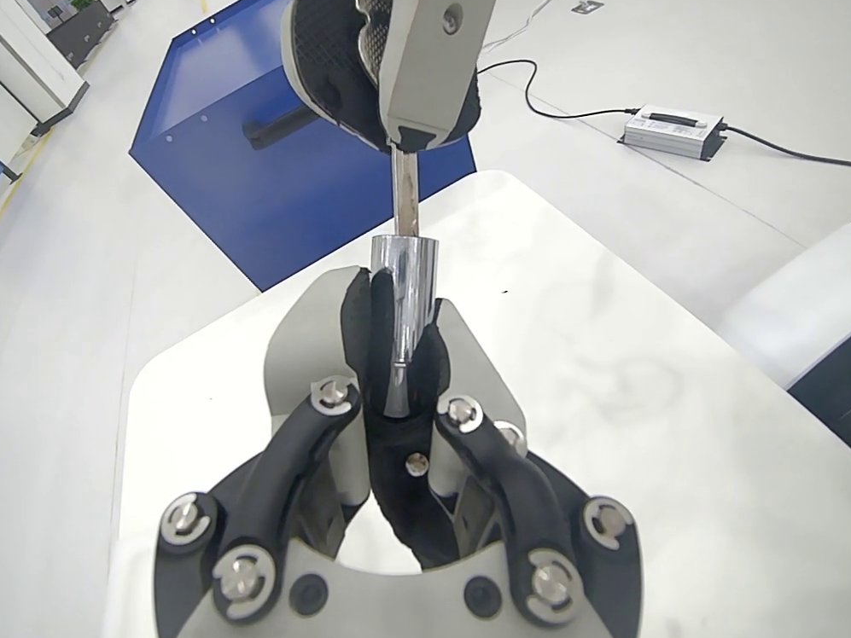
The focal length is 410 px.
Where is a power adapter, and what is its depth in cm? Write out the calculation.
Pixel: (686, 133)
Opposite edges: (628, 122), (723, 140)
Size in the image = sqrt((723 - 628)^2 + (140 - 122)^2) = 97 px
Physical size: about 28.2 cm
Distance from the camera = focal length * physical size / size in the image = 410 * 28.2 / 97 = 119.2 cm
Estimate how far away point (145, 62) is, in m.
4.881
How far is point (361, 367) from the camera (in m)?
0.106
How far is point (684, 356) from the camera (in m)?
0.329
